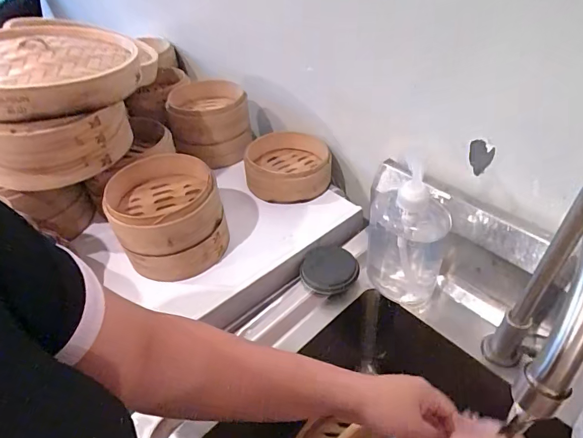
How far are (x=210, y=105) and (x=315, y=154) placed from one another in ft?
0.790

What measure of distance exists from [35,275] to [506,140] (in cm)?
47.9

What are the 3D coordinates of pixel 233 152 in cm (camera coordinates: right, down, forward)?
(-10.7, -12.2, 73.2)

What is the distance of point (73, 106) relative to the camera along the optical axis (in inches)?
18.39

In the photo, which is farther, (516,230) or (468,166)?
(468,166)

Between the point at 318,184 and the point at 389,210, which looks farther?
the point at 318,184

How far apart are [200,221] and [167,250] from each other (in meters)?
0.055

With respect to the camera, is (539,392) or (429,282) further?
(429,282)

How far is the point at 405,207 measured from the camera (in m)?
0.445

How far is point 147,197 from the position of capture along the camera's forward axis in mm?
562

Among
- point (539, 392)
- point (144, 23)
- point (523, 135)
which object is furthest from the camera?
point (144, 23)

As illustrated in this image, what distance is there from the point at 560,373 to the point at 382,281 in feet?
1.186

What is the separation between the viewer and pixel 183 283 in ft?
1.771

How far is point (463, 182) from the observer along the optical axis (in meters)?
0.549

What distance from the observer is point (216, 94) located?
30.64 inches

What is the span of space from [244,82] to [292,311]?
0.498 metres

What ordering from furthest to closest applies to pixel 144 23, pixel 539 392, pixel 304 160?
pixel 144 23, pixel 304 160, pixel 539 392

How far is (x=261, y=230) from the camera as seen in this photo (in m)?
0.618

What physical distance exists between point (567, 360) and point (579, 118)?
1.063 feet

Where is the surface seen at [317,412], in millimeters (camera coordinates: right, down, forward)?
(24, 174, 360)

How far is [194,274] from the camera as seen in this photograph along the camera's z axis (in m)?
0.543

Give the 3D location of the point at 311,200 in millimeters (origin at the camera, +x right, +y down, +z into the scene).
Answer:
(32, -30, 650)

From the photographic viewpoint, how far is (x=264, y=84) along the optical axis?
29.99 inches
